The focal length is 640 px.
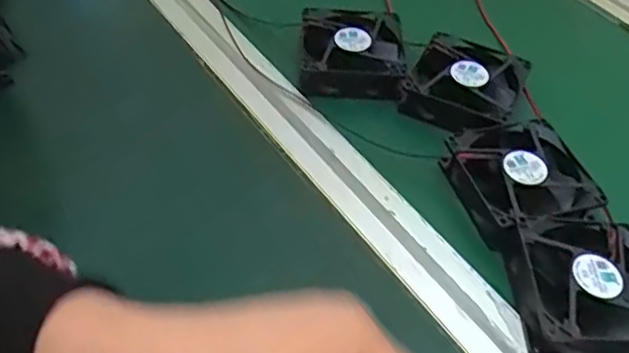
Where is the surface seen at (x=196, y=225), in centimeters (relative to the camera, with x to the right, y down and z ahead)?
(-12.8, 5.3, 70.1)

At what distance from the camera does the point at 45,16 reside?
0.89m

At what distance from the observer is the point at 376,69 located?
47.7cm

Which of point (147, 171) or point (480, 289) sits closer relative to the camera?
point (480, 289)

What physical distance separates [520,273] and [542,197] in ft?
0.20

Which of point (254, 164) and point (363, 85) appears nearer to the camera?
point (363, 85)

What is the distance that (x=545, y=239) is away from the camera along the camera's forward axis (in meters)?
0.38

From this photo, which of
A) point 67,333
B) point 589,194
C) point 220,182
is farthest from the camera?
point 220,182

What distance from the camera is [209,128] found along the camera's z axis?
599 mm

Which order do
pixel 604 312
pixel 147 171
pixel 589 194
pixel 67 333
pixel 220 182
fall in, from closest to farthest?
pixel 67 333 → pixel 604 312 → pixel 589 194 → pixel 147 171 → pixel 220 182

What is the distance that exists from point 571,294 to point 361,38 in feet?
0.81

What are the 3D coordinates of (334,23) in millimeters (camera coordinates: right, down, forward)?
(16, -122, 510)

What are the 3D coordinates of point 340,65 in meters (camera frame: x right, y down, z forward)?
(0.019, -0.082, 0.474)

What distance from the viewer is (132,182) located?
0.58 metres

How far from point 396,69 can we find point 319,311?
28.5 centimetres

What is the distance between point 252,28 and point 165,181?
0.17 m

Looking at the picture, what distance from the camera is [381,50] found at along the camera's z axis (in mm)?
495

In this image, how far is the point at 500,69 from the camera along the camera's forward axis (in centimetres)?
47.7

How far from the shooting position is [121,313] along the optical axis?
22.7cm

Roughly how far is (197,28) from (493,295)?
31.7cm

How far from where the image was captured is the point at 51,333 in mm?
216

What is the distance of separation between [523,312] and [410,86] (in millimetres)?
178

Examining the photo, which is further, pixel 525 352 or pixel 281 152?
pixel 281 152
